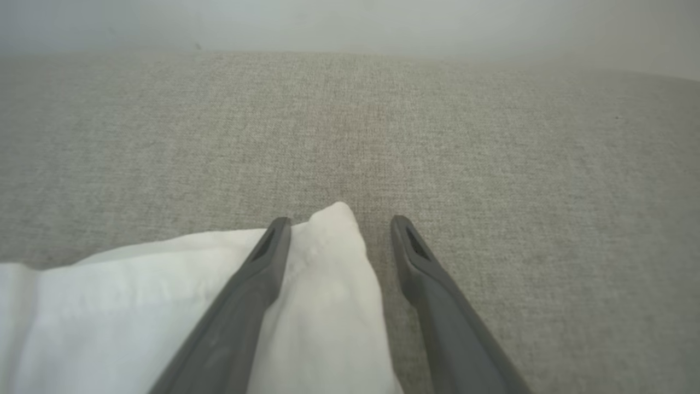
> Estimate how far from the lens pixel x=61, y=24 is. Use cm. Tell me briefly.
Looks like 27 centimetres.
